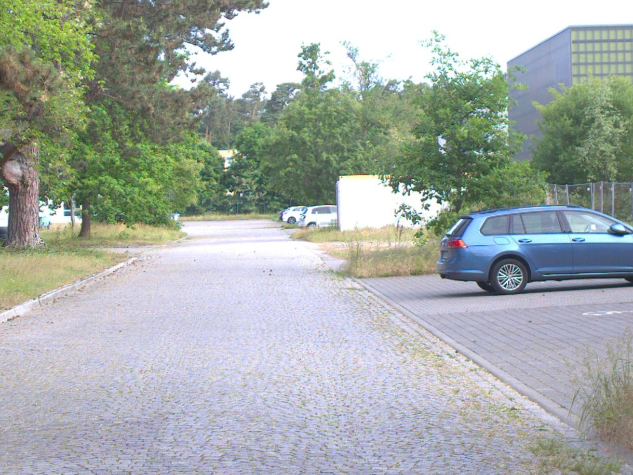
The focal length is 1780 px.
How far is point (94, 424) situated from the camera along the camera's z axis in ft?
42.6

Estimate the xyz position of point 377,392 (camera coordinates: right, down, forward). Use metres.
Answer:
(0.52, 1.32, 15.28)

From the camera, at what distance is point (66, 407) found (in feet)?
46.8

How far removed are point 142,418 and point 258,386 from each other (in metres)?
2.38

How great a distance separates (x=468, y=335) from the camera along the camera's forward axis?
22.4 metres

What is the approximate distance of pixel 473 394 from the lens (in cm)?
1543

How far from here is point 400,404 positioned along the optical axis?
14.5m

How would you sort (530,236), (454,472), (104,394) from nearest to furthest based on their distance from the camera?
(454,472)
(104,394)
(530,236)

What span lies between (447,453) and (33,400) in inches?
187

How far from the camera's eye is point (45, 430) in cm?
1265

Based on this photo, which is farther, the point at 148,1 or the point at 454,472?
the point at 148,1

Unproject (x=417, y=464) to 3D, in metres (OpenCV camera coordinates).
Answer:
(0.60, 1.36, 10.74)

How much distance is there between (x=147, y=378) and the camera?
16582 millimetres

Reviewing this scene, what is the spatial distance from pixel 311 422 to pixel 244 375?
377 cm

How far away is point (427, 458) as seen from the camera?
36.3ft

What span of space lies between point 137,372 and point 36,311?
1171cm

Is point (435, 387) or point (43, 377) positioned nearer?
point (435, 387)

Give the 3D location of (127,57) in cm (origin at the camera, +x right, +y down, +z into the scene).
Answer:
(-484, -456, 4537)

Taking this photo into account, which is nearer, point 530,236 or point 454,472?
point 454,472

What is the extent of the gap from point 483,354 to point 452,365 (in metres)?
1.64

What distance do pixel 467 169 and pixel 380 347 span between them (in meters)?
22.9

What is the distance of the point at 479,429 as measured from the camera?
42.1 ft

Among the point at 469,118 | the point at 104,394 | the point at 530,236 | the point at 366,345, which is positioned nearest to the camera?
the point at 104,394
